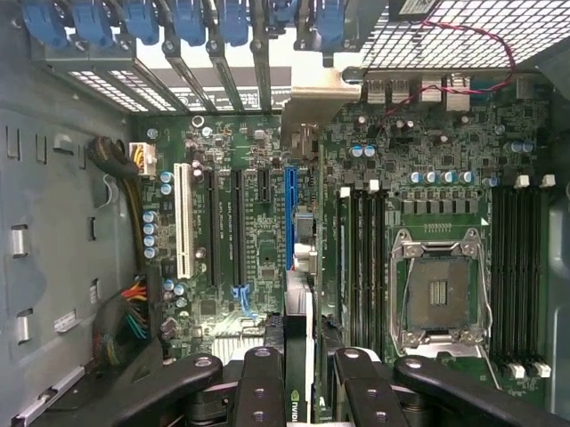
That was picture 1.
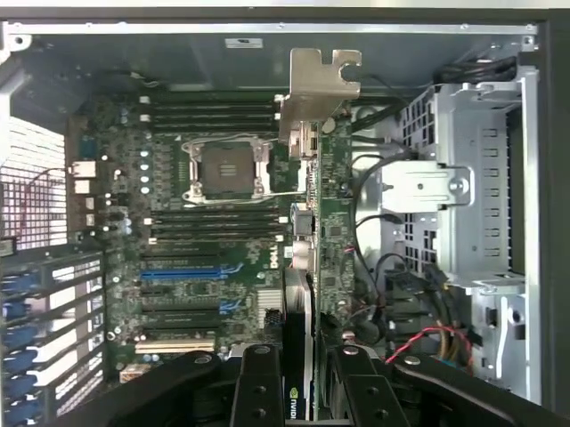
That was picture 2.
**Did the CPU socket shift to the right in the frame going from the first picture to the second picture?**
no

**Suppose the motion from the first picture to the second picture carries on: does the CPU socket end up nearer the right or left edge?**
left

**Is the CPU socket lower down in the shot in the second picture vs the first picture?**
no

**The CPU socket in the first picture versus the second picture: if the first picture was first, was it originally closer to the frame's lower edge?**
yes

